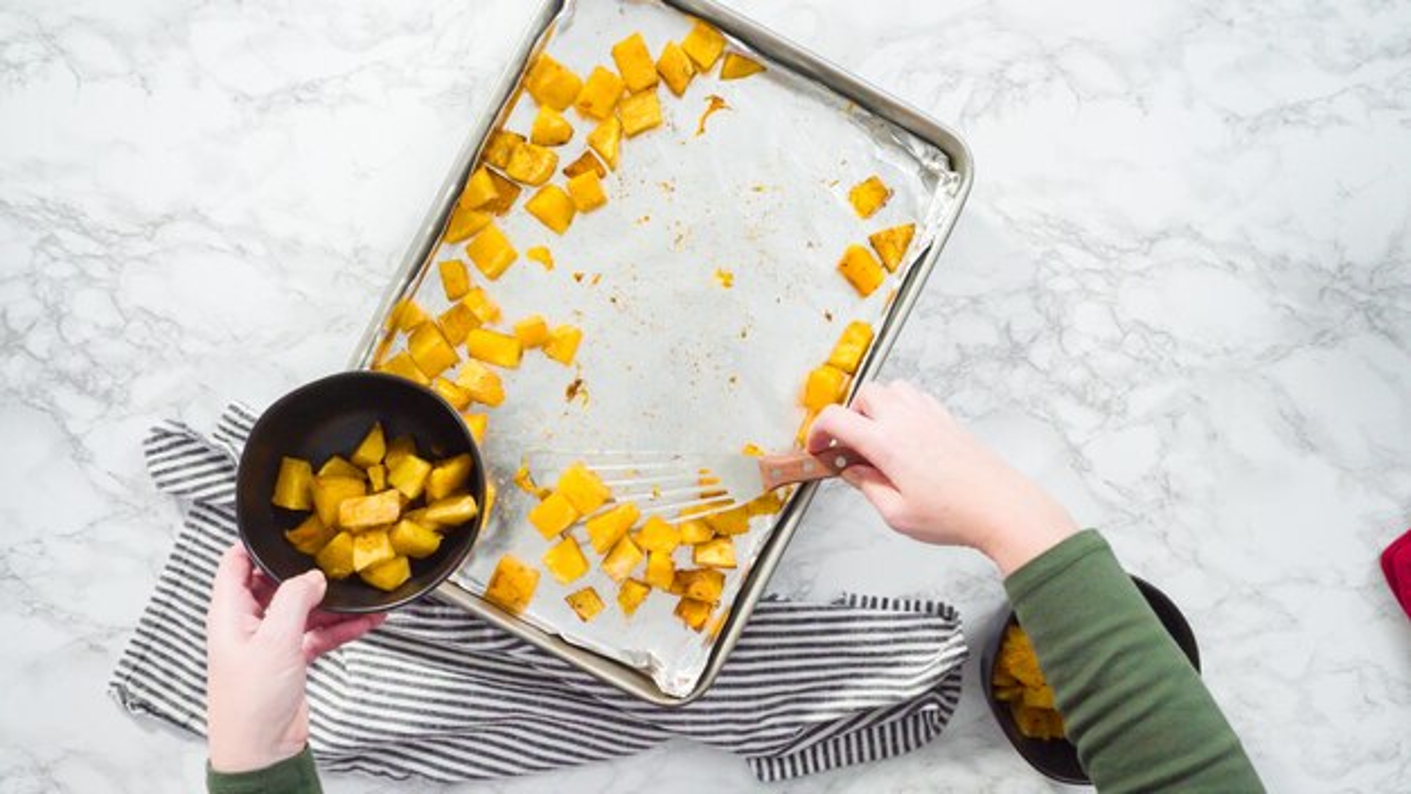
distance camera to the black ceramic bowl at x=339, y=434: 109.0 centimetres
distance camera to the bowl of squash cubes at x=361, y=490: 108.8 centimetres
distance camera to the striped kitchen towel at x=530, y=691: 116.0 centimetres
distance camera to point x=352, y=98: 117.5 centimetres
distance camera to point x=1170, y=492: 118.9 centimetres
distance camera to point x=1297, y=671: 119.5 centimetres
